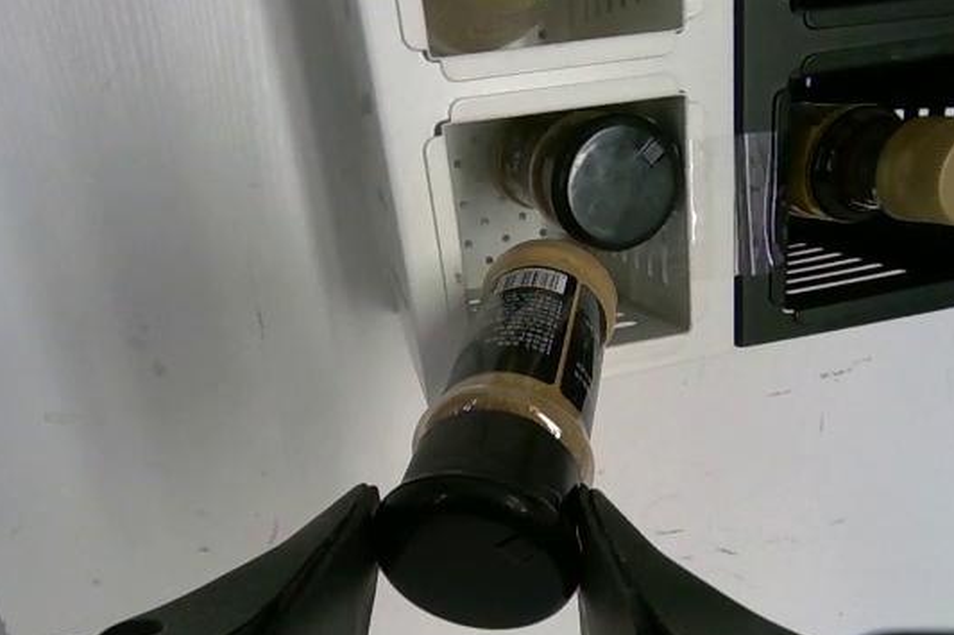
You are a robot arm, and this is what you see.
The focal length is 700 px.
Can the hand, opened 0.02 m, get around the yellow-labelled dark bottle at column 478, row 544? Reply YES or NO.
NO
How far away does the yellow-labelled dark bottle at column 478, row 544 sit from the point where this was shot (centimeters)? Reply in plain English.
The yellow-labelled dark bottle at column 478, row 544 lies at roughly 13.2 cm from the camera.
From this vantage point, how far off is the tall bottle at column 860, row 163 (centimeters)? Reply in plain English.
The z-distance from the camera to the tall bottle at column 860, row 163 is 20.7 cm.
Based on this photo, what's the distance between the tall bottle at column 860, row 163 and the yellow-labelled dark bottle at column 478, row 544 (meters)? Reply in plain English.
Measured point to point, the tall bottle at column 860, row 163 and the yellow-labelled dark bottle at column 478, row 544 are 0.166 m apart.
